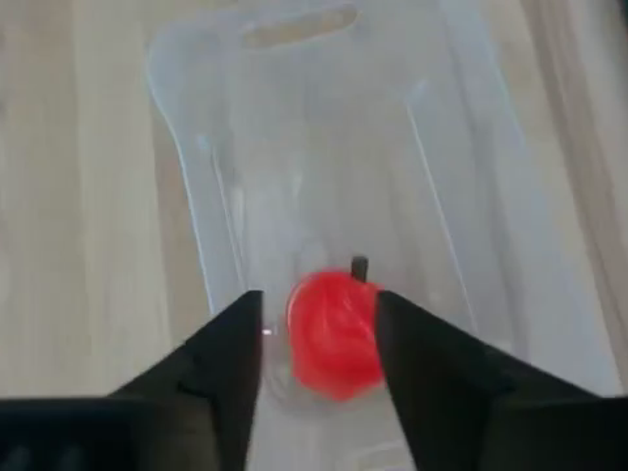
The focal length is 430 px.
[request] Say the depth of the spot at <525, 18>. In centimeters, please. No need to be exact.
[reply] 26 cm.
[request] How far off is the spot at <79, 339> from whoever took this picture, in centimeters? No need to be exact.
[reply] 23 cm.
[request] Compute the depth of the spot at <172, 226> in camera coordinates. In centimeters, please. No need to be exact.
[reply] 24 cm.
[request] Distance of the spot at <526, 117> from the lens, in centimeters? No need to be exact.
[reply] 25 cm.
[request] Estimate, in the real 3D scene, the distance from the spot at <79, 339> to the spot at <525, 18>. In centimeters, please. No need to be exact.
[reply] 32 cm.
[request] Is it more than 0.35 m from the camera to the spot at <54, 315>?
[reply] No.
